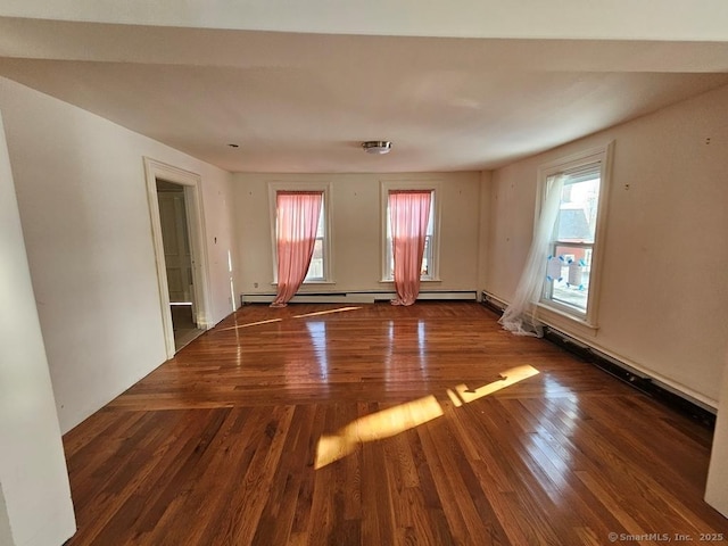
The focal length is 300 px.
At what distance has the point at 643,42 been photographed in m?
1.11

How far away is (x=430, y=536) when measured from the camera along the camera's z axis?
4.44 feet

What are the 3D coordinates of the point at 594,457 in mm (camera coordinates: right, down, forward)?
(1382, 1109, 1804)

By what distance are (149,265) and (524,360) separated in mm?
3970

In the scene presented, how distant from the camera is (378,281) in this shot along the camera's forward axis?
5586 mm

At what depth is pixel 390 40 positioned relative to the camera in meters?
1.08

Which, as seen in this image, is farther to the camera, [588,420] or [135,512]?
[588,420]

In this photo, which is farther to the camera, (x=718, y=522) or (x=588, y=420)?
(x=588, y=420)

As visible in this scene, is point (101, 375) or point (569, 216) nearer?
point (101, 375)

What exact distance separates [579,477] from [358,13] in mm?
2443

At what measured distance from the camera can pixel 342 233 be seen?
214 inches

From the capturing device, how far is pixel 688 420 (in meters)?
2.12

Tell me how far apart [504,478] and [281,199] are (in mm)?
4825

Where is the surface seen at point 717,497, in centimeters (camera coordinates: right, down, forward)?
(170, 108, 145)

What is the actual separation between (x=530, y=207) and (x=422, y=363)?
2.68 meters

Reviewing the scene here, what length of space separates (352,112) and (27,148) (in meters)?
2.13

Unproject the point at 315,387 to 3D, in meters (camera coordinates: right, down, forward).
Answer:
(-0.43, 1.01, 2.66)

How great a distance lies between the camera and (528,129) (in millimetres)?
2816

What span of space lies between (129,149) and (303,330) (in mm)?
2717

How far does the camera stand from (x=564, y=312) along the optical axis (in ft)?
11.5

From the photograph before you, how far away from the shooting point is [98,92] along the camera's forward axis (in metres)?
1.99

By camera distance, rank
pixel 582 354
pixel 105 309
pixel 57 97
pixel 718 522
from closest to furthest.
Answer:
pixel 718 522, pixel 57 97, pixel 105 309, pixel 582 354

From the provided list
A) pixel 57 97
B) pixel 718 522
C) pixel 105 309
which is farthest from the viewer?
pixel 105 309
